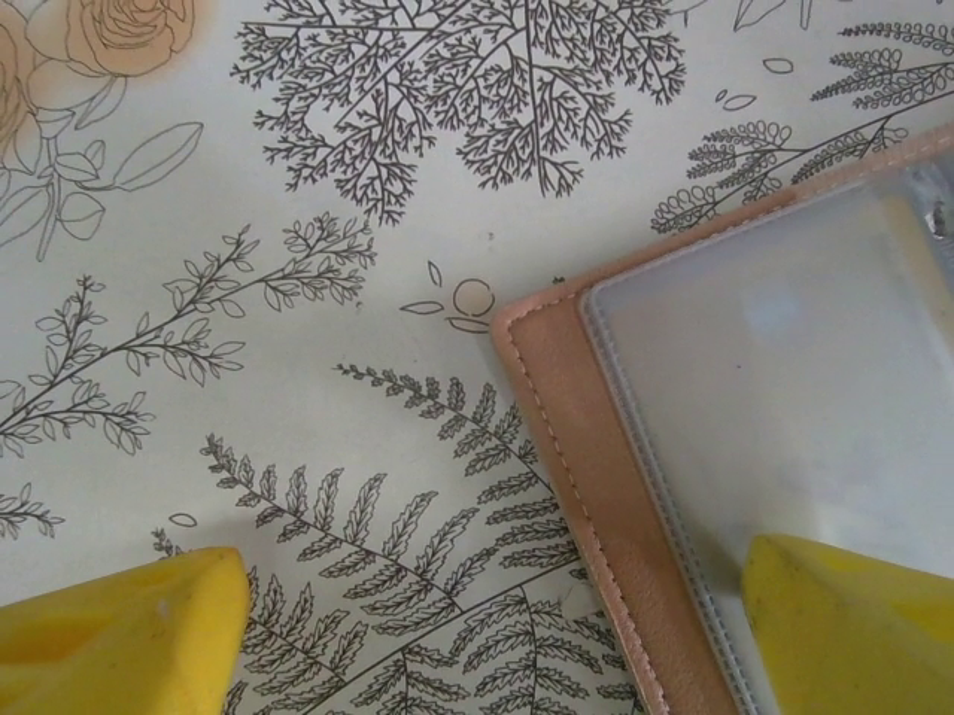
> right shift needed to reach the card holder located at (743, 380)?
yes
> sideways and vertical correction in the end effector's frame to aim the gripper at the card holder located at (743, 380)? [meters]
You'd move 0.043m to the right and 0.025m up.
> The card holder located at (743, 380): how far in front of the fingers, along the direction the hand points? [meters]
The card holder located at (743, 380) is 0.019m ahead.
